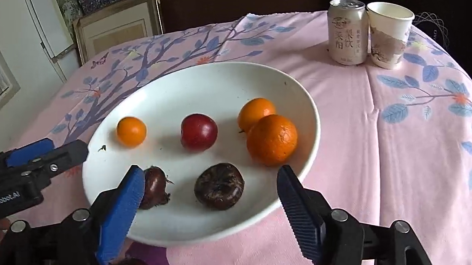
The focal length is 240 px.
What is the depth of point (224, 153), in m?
0.238
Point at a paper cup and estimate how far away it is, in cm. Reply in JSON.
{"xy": [389, 34], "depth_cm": 23.5}
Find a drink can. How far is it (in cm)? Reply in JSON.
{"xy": [347, 32], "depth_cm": 27.4}
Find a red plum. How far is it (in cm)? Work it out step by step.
Location: (199, 132)
Opposite edges: (199, 113), (199, 151)
Apparent size = 151 − 113 = 38 px
Physical size ≈ 3.8 cm
Distance from the camera = focal length × physical size ÷ apparent size = 240 × 3.8 ÷ 38 = 24.0 cm
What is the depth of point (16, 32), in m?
0.944
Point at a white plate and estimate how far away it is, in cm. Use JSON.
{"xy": [210, 85], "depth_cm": 32.8}
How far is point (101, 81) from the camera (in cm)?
49.6
